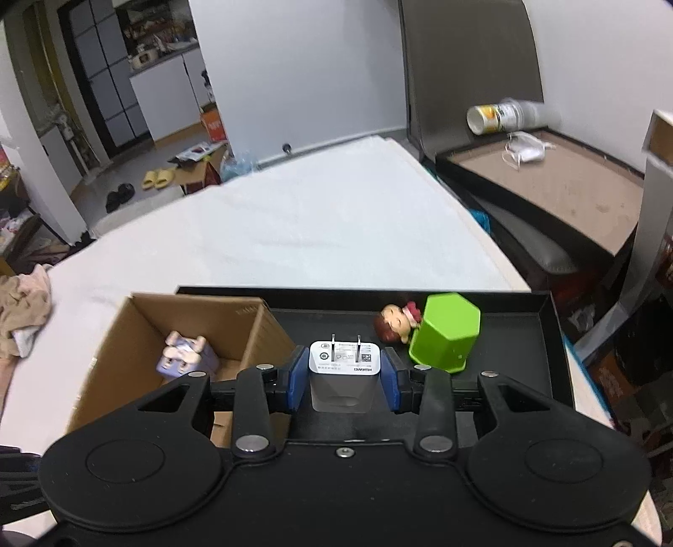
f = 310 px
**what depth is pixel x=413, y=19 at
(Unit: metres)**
Roughly 0.466 metres.

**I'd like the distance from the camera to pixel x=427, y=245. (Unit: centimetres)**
Roughly 36.0 centimetres.

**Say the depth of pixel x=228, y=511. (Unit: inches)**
Roughly 1.5 inches.

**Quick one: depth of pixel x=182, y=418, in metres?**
Roughly 0.063 metres.

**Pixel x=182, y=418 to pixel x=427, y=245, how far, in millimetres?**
Roughly 335 millimetres.

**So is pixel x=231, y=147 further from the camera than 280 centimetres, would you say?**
No.

